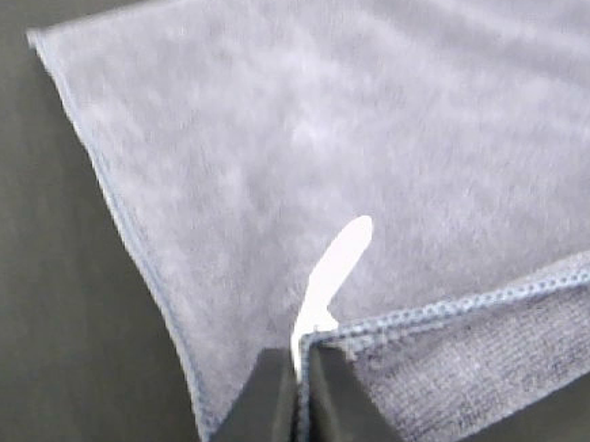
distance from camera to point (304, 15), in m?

In this image, the depth of point (304, 15) is roughly 0.347 m.

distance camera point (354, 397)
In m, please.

The distance between the lens and point (354, 397) is 0.097 m.

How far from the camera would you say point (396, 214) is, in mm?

The camera is separated from point (396, 214) by 270 mm.

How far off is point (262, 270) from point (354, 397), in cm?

A string stretched from point (354, 397) to point (262, 270) would measure 15.9 cm.

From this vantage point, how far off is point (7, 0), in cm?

Along the camera's viewing axis, point (7, 0) is 36.3 cm out.

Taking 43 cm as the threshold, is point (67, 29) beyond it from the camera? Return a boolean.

False

